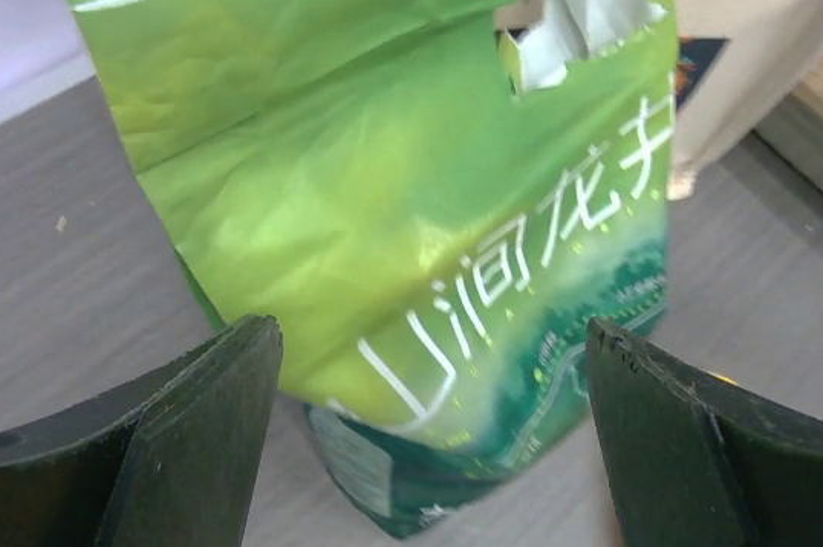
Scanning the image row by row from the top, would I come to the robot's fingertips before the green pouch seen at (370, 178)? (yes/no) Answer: no
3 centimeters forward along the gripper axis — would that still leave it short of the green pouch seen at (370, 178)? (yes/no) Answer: yes
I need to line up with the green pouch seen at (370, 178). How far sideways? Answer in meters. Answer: 0.018 to the left
